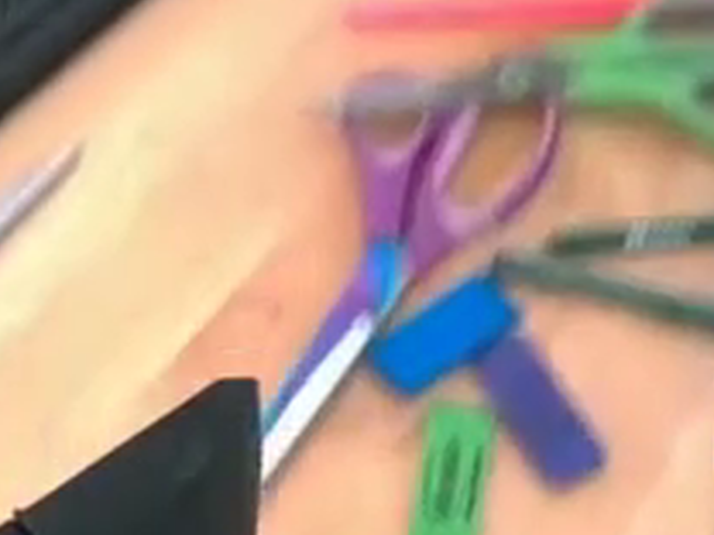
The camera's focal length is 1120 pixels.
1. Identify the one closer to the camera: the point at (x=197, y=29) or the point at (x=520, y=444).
the point at (x=520, y=444)
